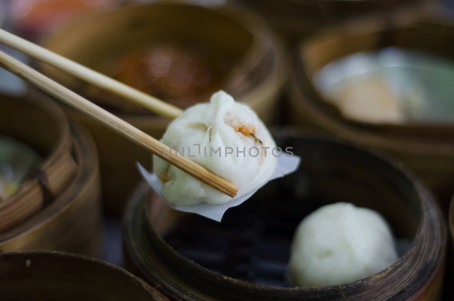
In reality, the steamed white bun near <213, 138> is 47 millimetres wide.
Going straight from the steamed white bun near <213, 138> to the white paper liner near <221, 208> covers 29 millimetres.
